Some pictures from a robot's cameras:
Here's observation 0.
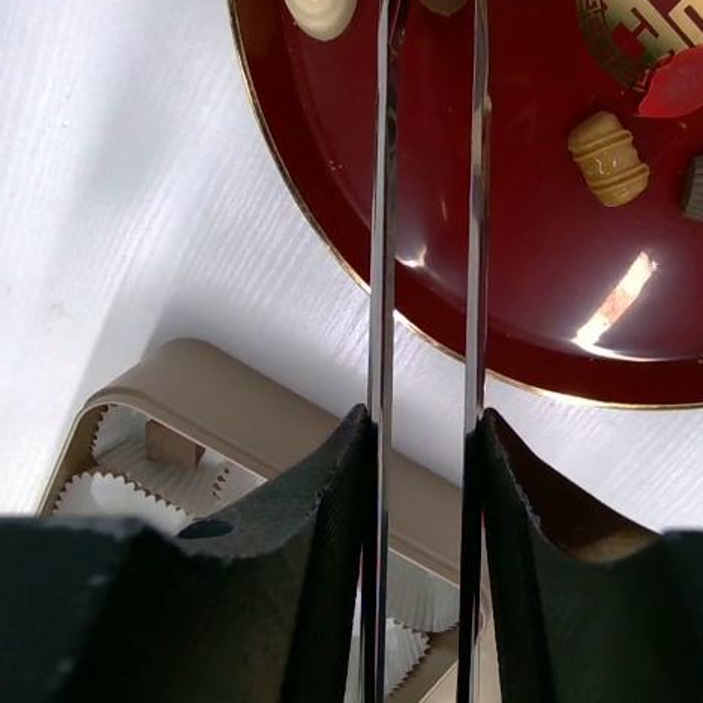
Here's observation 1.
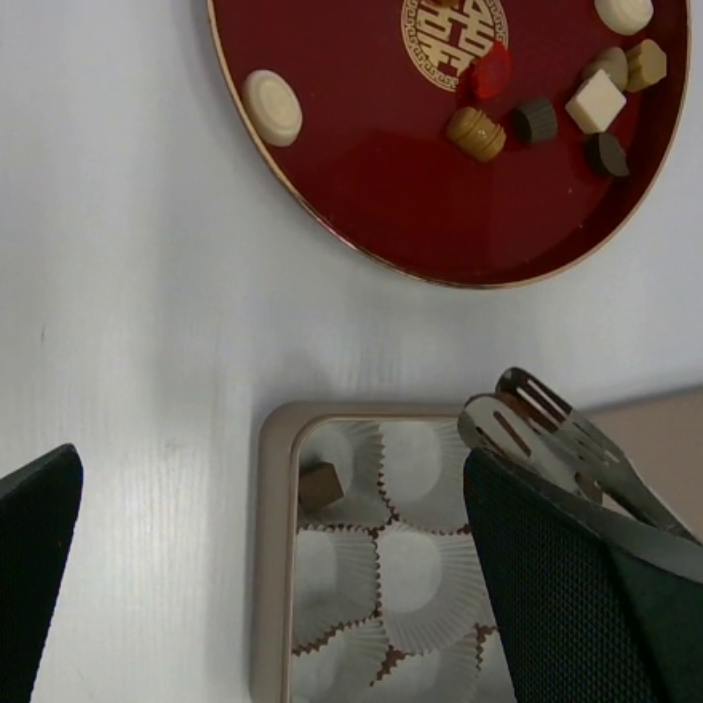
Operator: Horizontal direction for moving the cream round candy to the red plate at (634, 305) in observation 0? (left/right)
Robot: Right.
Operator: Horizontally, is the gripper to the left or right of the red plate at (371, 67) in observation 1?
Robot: Left.
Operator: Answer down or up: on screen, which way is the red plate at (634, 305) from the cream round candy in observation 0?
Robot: Down.
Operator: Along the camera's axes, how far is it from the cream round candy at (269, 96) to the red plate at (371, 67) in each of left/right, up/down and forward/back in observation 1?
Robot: Right by 2.2in, up by 1.1in, forward by 1.1in.
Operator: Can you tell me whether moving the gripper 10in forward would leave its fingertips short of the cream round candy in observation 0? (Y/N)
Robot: N.
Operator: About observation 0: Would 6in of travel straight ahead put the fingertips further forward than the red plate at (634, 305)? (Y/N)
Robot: Y.
